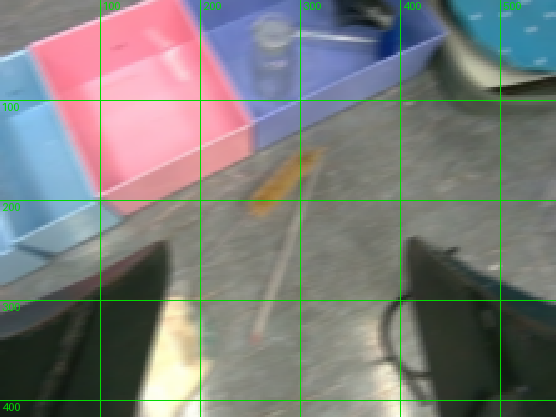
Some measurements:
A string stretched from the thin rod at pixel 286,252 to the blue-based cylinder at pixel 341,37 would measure 0.26 meters.
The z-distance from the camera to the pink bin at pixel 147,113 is 0.46 meters.
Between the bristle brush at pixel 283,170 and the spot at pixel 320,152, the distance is 0.05 meters.
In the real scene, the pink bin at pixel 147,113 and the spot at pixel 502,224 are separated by 0.40 meters, point to point.
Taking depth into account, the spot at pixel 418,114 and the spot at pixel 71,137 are 0.36 meters apart.
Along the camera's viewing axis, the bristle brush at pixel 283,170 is 0.43 meters out.
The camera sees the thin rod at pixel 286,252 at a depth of 0.42 meters.
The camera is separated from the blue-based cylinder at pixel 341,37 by 0.48 meters.
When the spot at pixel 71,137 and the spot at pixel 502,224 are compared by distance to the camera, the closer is the spot at pixel 71,137.
